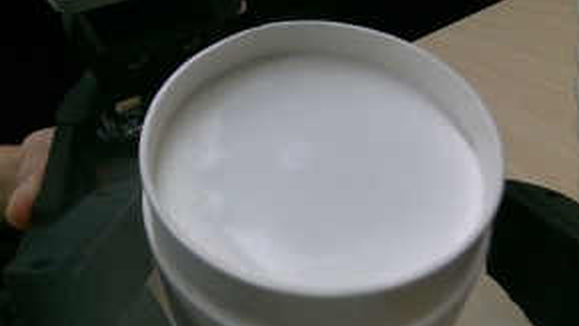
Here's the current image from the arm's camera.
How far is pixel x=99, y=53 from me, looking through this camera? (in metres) approx. 0.133 m
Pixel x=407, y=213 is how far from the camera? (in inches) approx. 2.6 in
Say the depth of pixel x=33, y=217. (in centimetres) approx. 12.2 cm
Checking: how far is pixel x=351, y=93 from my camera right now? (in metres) approx. 0.079 m
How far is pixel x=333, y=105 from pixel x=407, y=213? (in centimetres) approx. 2.4 cm
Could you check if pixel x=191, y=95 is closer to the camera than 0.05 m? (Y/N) N
